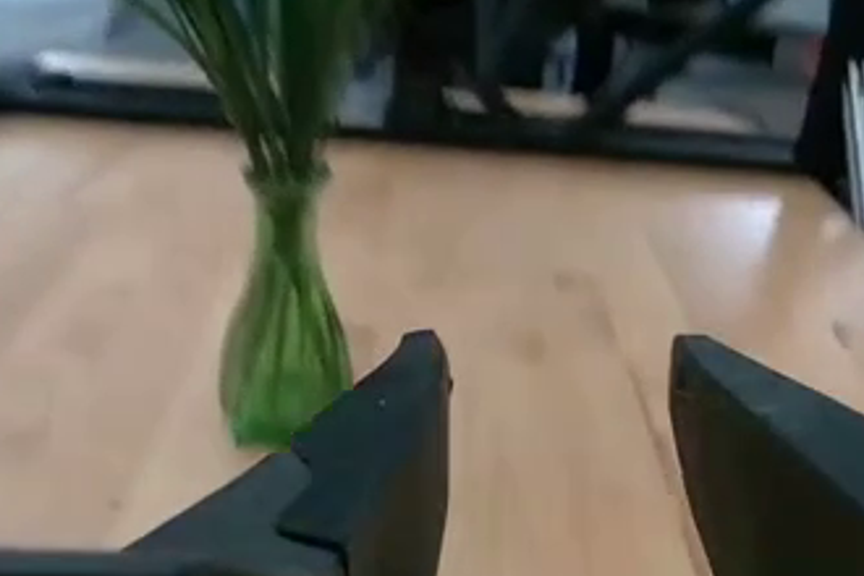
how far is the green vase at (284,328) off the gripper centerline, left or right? 10.2 cm left
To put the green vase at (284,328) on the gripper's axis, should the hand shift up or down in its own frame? down
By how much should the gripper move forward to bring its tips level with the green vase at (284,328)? 24.9 cm
